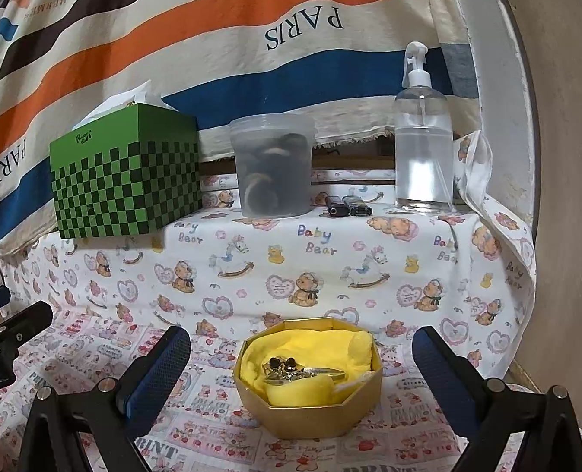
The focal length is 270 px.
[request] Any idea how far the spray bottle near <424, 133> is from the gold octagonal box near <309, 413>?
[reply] Approx. 290mm.
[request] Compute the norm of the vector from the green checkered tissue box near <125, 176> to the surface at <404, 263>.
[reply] Approx. 286mm.
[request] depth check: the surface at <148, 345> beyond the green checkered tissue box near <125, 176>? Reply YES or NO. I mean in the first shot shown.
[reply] YES.
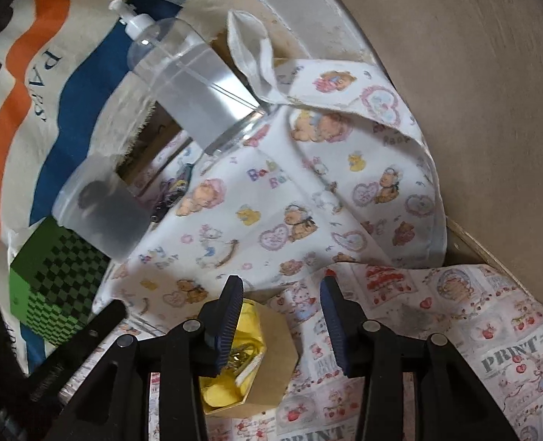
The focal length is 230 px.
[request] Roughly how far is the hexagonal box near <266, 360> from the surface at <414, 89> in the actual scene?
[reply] Approx. 222mm.
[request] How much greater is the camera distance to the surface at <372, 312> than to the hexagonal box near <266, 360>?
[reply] Approx. 27mm.
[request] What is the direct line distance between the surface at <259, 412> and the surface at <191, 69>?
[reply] Approx. 304mm.
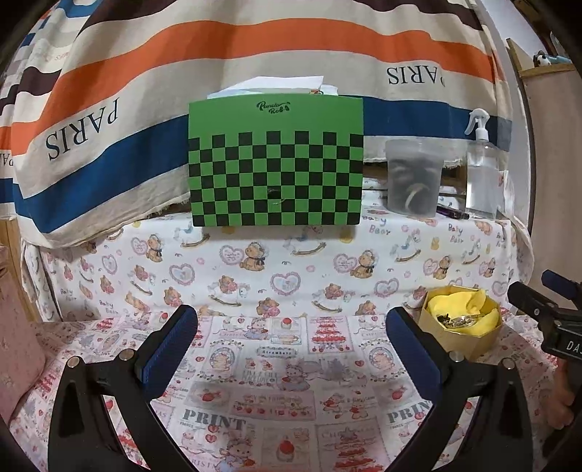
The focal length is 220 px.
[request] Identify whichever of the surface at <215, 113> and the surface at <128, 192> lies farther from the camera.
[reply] The surface at <128, 192>.
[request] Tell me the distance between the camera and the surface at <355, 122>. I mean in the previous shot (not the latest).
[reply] Approx. 160mm.
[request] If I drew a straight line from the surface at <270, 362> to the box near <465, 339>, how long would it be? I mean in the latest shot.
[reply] Approx. 220mm.
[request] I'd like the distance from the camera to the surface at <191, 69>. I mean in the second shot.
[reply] Approx. 162mm.
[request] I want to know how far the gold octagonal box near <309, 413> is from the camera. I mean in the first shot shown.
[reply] Approx. 147mm.
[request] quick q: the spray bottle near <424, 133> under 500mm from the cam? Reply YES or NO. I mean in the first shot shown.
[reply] YES.
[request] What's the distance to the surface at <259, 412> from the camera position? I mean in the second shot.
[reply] Approx. 152mm.
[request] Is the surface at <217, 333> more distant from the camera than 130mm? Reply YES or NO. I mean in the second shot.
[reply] NO.
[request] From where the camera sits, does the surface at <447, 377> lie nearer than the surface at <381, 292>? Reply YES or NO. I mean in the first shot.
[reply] YES.
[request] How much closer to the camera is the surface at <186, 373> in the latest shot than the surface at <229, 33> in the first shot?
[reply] 89mm.
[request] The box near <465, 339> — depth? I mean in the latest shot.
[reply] Approx. 173mm.
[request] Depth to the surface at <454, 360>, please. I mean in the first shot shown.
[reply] Approx. 70mm.
